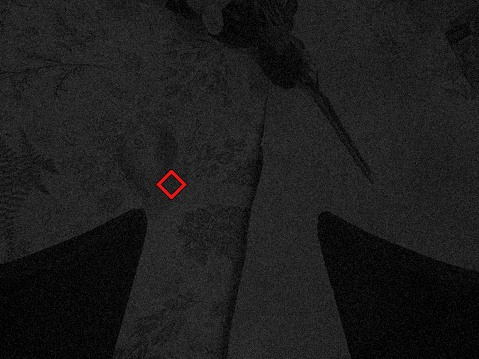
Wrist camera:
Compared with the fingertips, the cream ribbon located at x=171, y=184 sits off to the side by 6.1 cm to the left.
